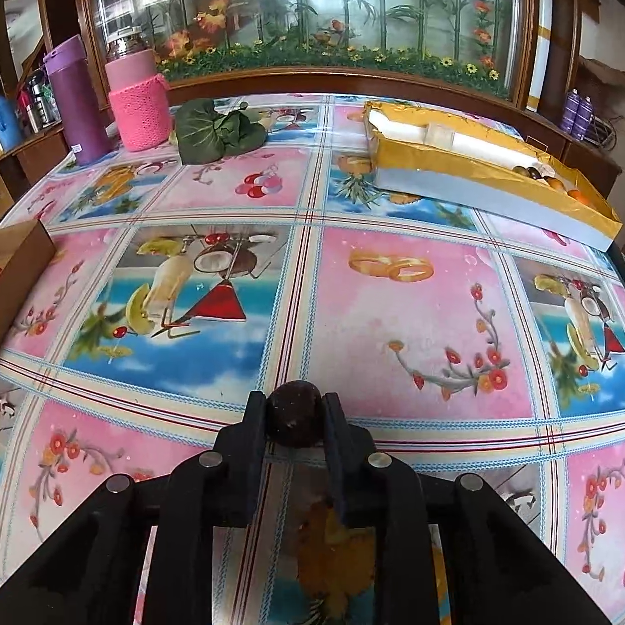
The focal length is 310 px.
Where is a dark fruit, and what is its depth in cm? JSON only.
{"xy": [295, 412], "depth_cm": 11.3}
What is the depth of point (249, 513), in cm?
6.7
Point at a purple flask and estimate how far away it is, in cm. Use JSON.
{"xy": [85, 114], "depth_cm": 30.0}
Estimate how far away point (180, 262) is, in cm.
19.1
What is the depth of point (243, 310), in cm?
16.5
